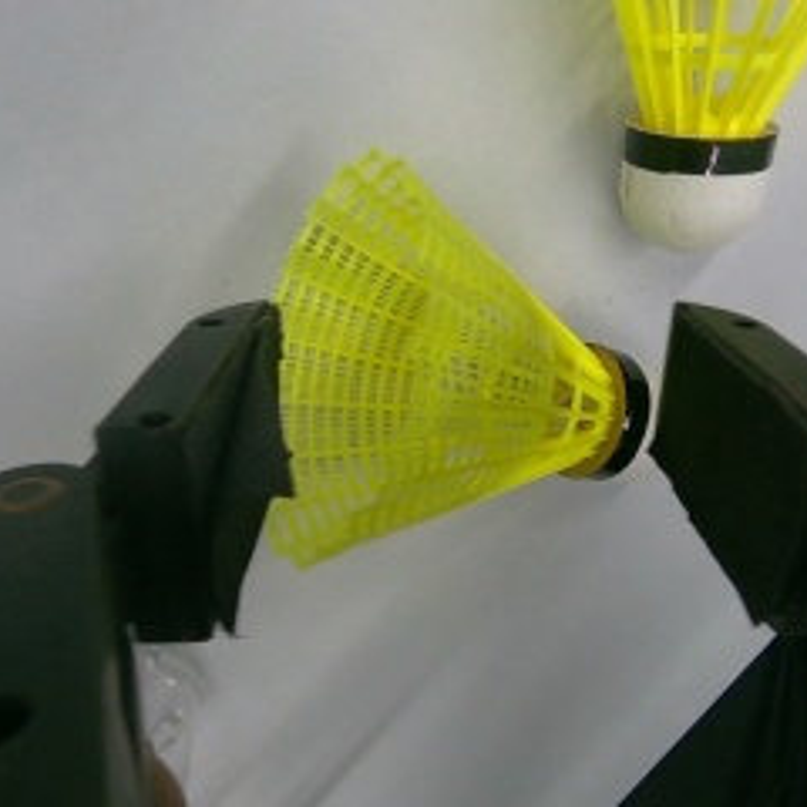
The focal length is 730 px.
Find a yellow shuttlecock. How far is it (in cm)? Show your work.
Pixel: (448, 398)
Edges: (366, 155), (470, 500)
Size in pixels = sqrt((470 - 366)^2 + (500 - 155)^2) = 360 px
Real size: about 6.7 cm
Depth = focal length * real size / size in pixels = 730 * 6.7 / 360 = 13.6 cm
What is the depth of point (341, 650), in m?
0.169
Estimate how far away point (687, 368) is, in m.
0.107
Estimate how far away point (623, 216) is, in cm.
15.2
